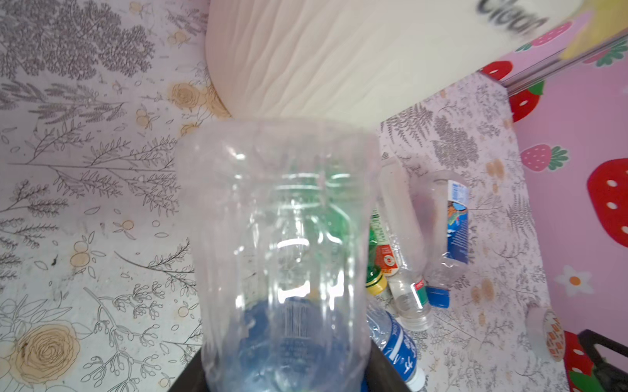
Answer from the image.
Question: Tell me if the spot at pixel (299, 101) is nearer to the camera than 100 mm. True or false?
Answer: False

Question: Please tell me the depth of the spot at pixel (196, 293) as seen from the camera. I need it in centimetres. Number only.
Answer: 24

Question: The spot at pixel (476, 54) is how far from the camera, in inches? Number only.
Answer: 7

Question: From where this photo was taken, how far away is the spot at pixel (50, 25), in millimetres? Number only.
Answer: 221

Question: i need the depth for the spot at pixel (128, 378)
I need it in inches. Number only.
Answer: 8

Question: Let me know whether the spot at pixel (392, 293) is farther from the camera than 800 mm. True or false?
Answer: False

